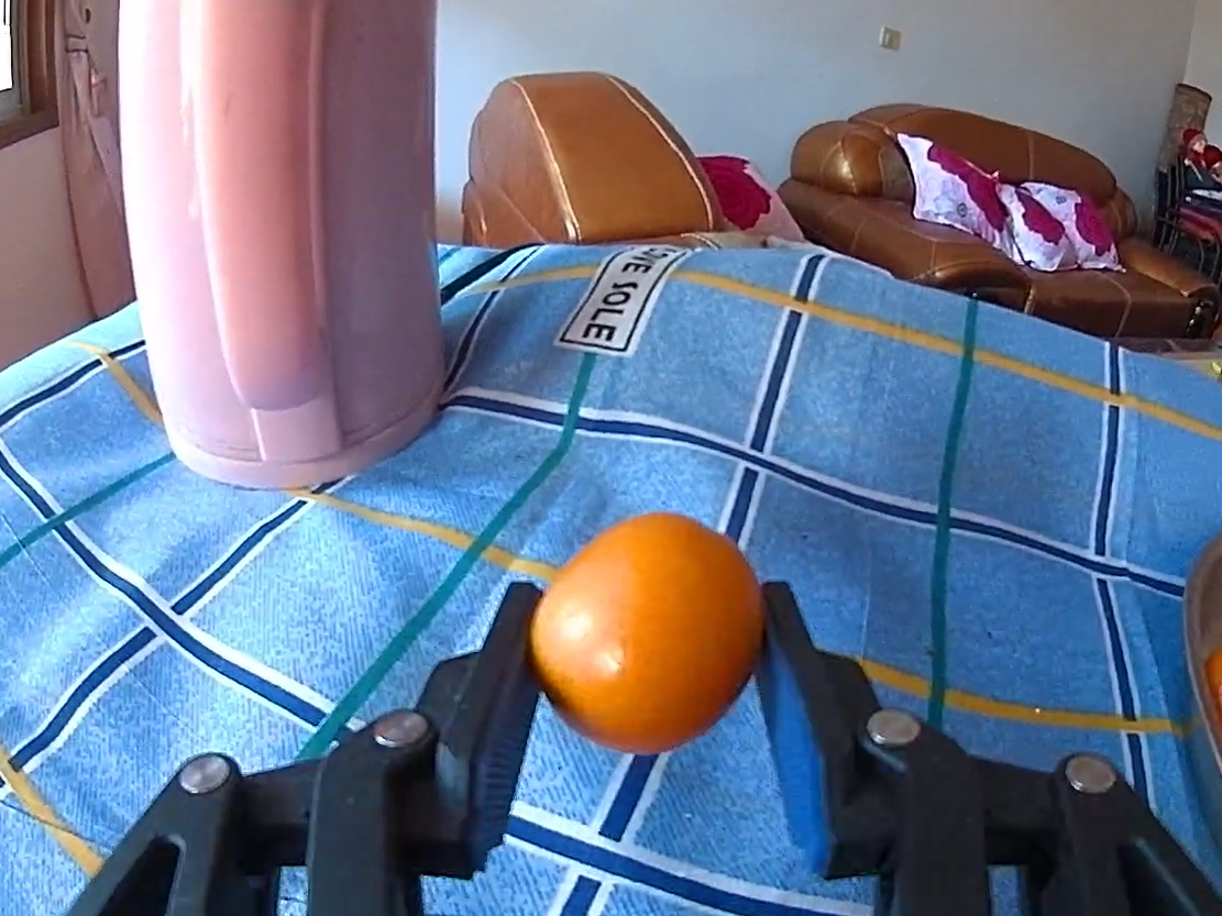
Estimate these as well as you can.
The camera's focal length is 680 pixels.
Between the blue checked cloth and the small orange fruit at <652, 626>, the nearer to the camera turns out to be the small orange fruit.
